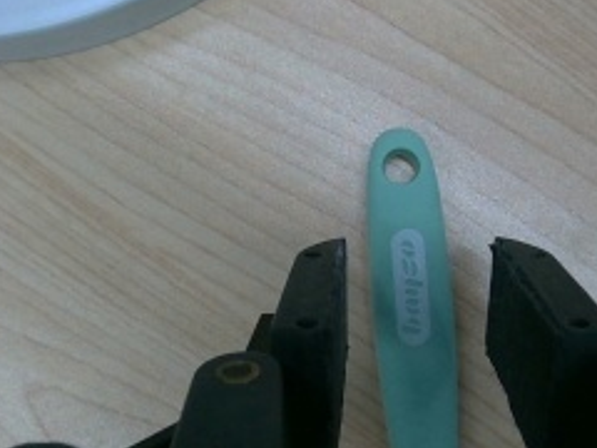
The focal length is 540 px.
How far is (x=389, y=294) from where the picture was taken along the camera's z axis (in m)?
0.116

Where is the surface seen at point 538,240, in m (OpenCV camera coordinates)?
(0.055, 0.004, 0.117)

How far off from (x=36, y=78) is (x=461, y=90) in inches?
3.92

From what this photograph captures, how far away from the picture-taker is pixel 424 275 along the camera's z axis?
11.4 centimetres

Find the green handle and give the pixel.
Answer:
(414, 324)

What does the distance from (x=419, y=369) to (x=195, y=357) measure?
5.1 centimetres

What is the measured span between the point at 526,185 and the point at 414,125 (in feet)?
0.095

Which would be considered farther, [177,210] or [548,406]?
[177,210]

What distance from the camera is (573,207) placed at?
4.56 inches

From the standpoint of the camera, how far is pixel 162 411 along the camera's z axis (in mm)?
128

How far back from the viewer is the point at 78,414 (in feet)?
0.430

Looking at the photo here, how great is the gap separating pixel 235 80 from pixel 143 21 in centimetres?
2.4

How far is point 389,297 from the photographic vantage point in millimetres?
115

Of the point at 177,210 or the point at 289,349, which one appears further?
the point at 177,210

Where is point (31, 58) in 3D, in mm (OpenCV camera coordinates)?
(-61, -38, 137)

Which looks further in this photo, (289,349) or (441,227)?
(441,227)

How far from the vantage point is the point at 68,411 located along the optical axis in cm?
13.2

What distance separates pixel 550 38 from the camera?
119 mm
